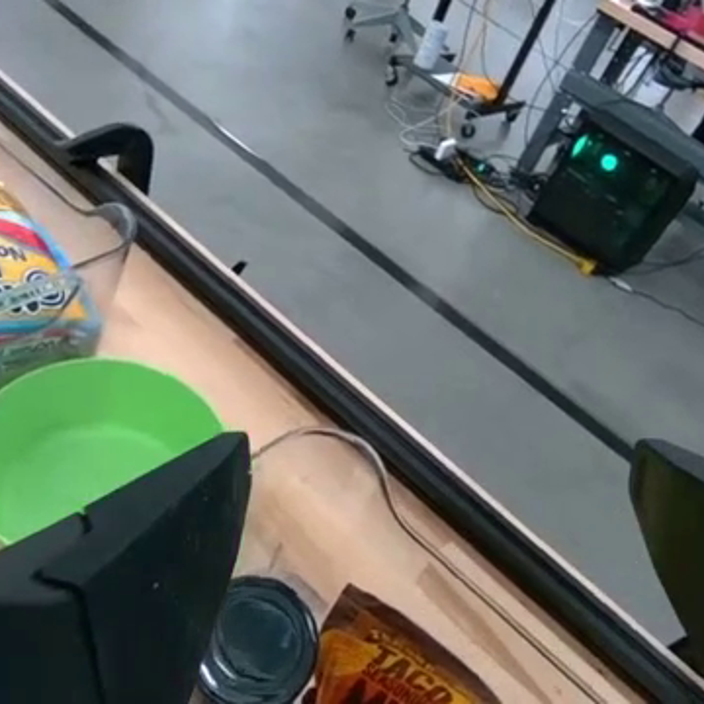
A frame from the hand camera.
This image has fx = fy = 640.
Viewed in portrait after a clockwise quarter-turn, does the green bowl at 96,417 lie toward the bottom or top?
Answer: top
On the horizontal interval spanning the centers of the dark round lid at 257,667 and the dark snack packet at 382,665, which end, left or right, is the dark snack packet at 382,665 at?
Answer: right
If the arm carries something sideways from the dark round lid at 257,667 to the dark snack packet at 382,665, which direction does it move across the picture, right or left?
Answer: right
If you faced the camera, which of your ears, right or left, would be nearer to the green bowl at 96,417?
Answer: right
